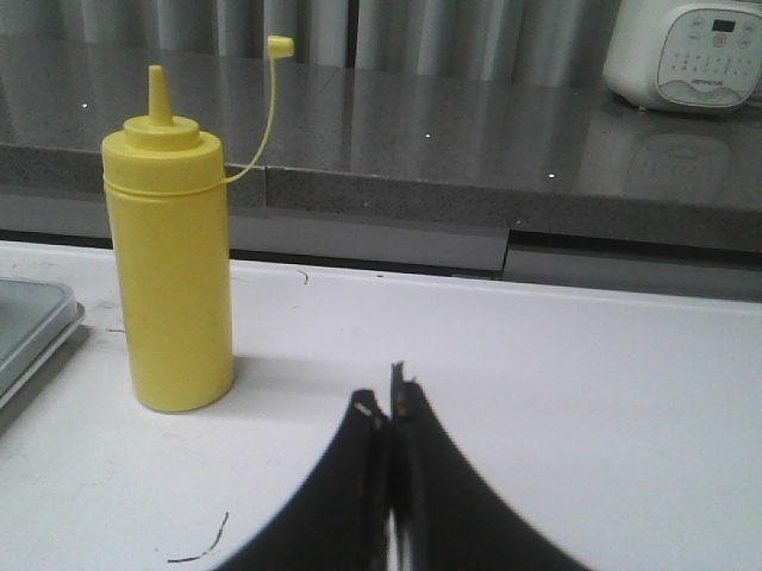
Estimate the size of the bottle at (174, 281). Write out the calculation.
Real size ≈ 19.9 cm
Endpoints: (154, 65), (186, 409)
Size in the image = √((186 − 154)² + (409 − 65)²) = 345 px
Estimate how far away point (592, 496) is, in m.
0.332
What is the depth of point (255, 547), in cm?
6.5
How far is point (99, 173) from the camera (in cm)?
51.9
